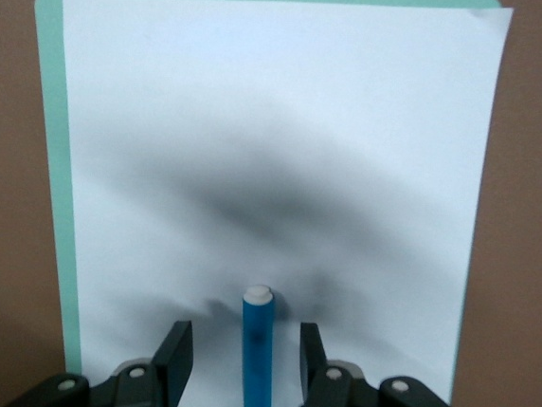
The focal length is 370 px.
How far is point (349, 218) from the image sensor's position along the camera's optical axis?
0.612 ft

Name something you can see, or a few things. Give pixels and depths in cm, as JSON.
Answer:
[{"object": "blue marker", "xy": [257, 351], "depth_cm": 18.8}]

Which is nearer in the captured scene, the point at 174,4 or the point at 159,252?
the point at 174,4

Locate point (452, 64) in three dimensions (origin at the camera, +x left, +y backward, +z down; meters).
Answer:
(-0.086, -0.173, -0.065)

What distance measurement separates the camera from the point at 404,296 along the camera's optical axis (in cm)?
19.2

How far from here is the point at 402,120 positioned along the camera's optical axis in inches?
6.99

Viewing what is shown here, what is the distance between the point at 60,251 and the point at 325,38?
17.5cm

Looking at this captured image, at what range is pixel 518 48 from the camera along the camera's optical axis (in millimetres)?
171

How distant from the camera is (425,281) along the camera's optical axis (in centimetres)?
19.0

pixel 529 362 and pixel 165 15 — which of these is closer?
pixel 165 15

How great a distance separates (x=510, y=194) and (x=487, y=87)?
0.178ft

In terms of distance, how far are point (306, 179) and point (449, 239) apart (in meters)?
0.080

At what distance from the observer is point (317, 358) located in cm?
12.7

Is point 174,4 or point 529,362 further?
point 529,362

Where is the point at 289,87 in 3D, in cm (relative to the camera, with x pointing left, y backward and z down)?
(-0.9, -17.7, -5.6)

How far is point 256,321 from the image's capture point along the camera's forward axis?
0.607ft

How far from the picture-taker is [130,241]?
194 mm

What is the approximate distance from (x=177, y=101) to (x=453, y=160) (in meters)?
0.139
